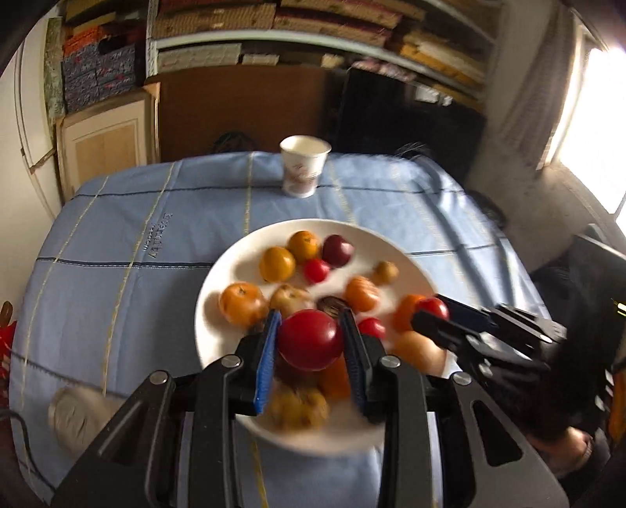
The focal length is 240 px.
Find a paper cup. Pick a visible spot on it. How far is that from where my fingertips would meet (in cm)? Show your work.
Where the fingertips would meet: pixel (309, 320), depth: about 13.1 cm
Paper cup: pixel (303, 154), depth: about 32.1 cm
Forward = object depth - fingertip depth = 32.1 - 13.1 = 19.0 cm
Right of the fingertips: about -0.9 cm
Down from the fingertips: about -18.2 cm
Total distance = sqrt(forward^2 + right^2 + down^2) = sqrt(19.0^2 + (-0.9)^2 + (-18.2)^2) = 26.3 cm
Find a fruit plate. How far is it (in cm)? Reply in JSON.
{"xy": [346, 433], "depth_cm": 15.7}
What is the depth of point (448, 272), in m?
0.326
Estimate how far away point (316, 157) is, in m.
0.328
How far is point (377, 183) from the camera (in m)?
0.458
